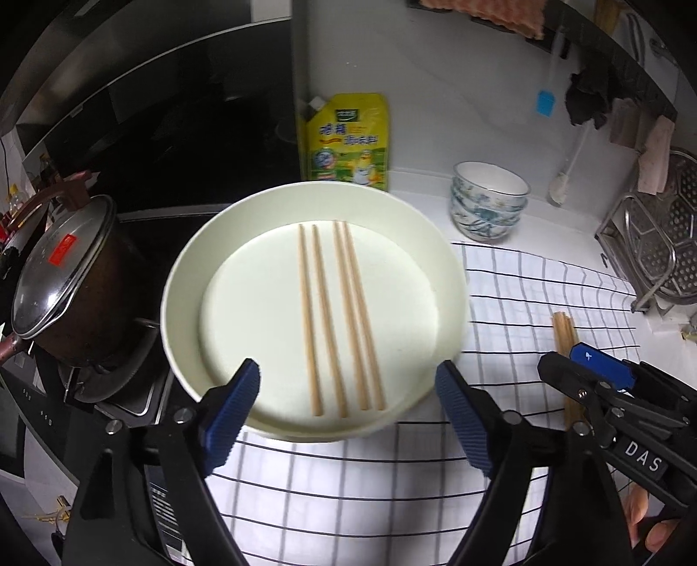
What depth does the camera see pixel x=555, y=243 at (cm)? about 39 cm
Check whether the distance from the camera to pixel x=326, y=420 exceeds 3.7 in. yes
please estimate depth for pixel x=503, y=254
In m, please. about 0.33 m
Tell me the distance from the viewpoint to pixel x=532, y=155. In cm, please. about 34 cm
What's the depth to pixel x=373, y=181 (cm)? about 41 cm
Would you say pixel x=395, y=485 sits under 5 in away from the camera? no
